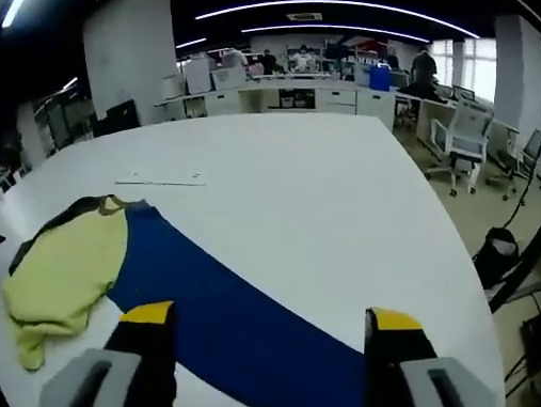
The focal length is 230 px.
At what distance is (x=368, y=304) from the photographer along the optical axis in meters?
0.198

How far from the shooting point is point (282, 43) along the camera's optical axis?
4995 mm

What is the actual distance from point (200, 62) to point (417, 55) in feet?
12.288

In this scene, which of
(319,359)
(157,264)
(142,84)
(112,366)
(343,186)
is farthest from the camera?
(142,84)

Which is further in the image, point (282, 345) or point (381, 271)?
point (381, 271)

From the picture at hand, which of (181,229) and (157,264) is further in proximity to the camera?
(181,229)

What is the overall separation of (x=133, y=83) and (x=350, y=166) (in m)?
2.831

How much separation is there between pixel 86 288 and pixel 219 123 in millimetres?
792

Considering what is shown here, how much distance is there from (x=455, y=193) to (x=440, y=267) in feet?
7.032

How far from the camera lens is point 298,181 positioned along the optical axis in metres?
0.415

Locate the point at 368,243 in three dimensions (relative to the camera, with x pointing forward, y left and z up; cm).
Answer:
(27.1, -12.8, -5.1)

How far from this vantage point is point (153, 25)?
2073 millimetres

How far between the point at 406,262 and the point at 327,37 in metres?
6.495

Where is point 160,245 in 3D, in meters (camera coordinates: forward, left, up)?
(0.287, 0.154, -0.059)

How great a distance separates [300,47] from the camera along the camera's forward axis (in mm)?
4925

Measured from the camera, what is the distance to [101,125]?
2205 mm

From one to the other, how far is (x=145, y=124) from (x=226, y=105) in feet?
3.902

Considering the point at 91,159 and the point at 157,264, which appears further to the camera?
the point at 91,159

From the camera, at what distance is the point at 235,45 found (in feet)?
15.972

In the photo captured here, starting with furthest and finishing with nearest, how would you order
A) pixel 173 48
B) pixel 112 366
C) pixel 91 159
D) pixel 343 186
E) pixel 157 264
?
pixel 173 48
pixel 91 159
pixel 343 186
pixel 157 264
pixel 112 366

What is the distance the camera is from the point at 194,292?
0.737ft

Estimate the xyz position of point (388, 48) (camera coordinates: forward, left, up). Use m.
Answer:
(4.253, -3.106, 4.034)

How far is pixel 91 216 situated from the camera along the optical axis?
0.364 metres
